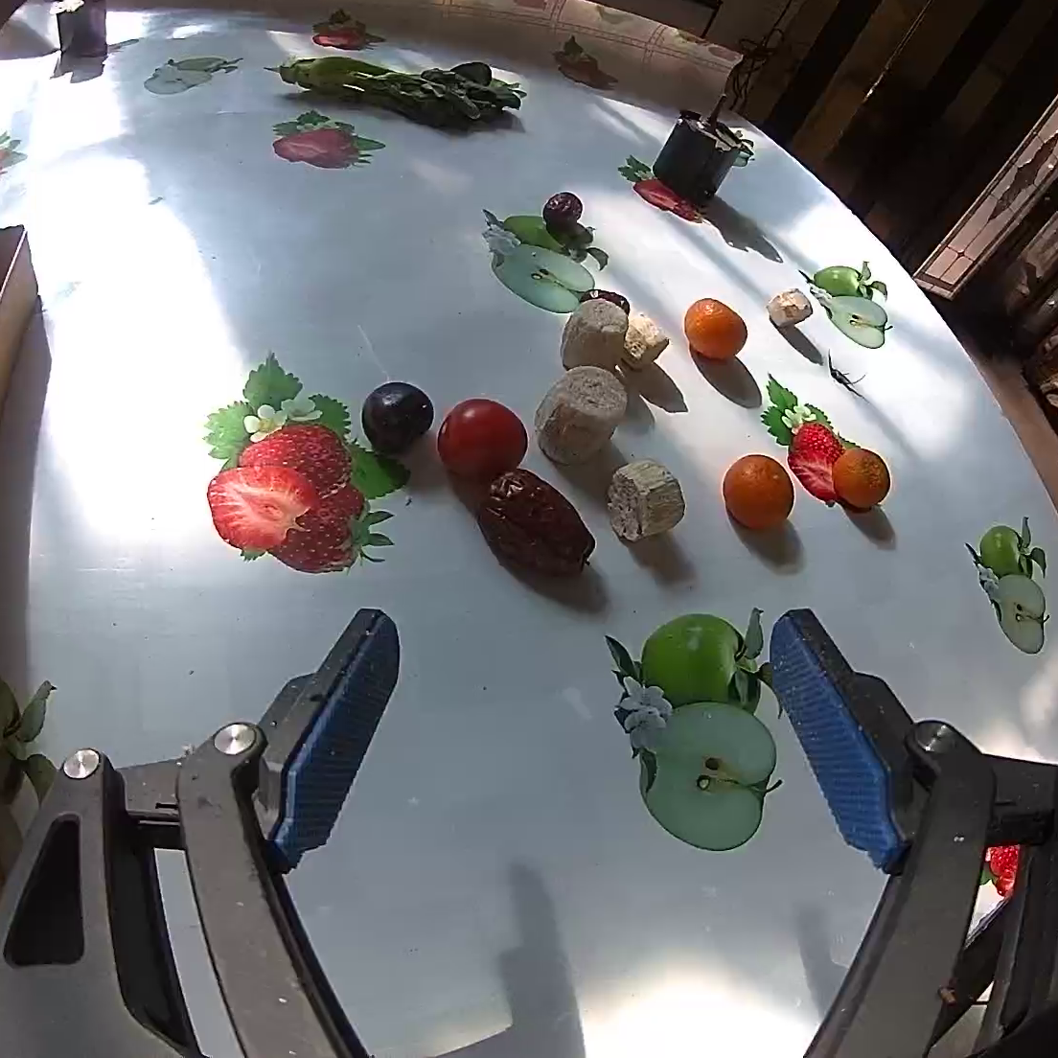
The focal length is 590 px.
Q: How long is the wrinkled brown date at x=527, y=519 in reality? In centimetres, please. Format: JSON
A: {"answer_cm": 4.0}
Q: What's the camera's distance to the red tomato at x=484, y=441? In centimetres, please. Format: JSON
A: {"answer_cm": 20.4}
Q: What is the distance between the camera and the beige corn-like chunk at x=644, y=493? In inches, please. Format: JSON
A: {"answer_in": 8.4}
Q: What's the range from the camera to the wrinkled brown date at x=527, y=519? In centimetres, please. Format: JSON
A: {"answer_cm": 19.5}
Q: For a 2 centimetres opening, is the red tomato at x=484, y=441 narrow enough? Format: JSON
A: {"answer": false}
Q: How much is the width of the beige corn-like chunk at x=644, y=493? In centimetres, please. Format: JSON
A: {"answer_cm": 2.9}
